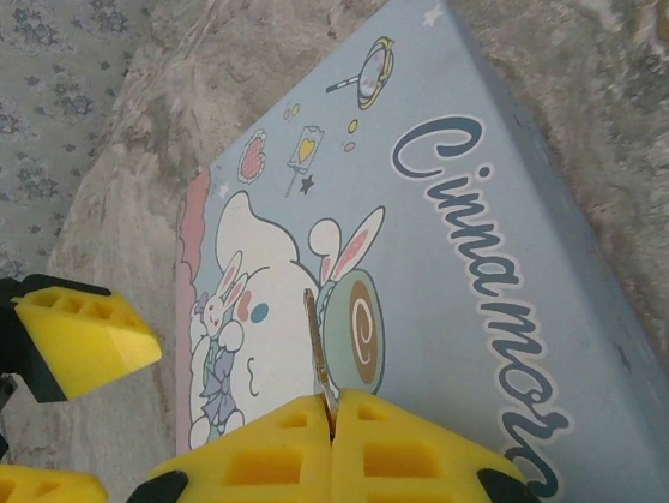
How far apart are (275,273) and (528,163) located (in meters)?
0.076

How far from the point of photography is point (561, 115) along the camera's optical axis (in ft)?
0.553

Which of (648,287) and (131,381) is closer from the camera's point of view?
(648,287)

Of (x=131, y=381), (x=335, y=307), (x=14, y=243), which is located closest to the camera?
(x=335, y=307)

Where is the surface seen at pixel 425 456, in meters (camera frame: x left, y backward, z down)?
(-0.014, -0.072, 0.031)

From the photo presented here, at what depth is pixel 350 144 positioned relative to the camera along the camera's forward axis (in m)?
0.134

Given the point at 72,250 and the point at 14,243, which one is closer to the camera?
the point at 72,250

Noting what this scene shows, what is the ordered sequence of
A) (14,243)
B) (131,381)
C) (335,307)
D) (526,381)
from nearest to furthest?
(526,381), (335,307), (131,381), (14,243)

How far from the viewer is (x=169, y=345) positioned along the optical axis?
31.1 cm

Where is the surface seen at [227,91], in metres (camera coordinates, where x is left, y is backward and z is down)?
(0.082, -0.354, -0.122)

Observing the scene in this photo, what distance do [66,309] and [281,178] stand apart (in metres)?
0.115

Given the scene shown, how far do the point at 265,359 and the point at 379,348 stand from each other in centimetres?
4.1

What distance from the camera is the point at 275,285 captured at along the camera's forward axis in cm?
13.8

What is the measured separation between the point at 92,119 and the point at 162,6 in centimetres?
17.4

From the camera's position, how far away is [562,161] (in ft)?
0.537

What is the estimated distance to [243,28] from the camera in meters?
0.364

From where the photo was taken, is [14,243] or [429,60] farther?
[14,243]

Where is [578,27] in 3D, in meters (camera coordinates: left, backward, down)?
(-0.091, -0.172, -0.084)

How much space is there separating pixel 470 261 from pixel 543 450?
3.6 centimetres

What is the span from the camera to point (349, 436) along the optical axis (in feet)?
0.243

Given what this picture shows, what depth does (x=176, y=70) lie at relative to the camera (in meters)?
0.436

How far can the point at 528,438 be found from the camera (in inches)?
3.06

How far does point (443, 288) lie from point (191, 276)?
4.40 inches
